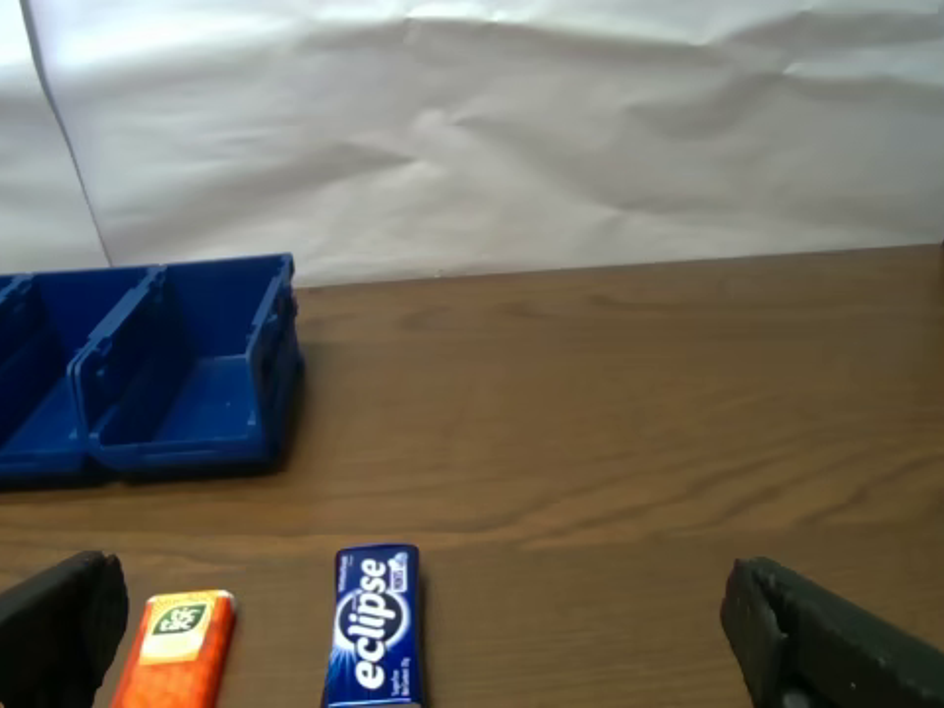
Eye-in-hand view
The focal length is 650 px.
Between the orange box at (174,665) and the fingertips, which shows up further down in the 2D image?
The orange box at (174,665).
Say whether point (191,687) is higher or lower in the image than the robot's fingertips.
Lower.
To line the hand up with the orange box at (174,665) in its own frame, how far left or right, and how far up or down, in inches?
Left by 4.2 in, down by 6.2 in.
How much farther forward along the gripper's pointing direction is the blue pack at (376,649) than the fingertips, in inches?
About 3.7 in.
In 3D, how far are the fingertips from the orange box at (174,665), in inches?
About 8.4 in.
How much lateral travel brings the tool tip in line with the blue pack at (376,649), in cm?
Left by 2.4 cm.
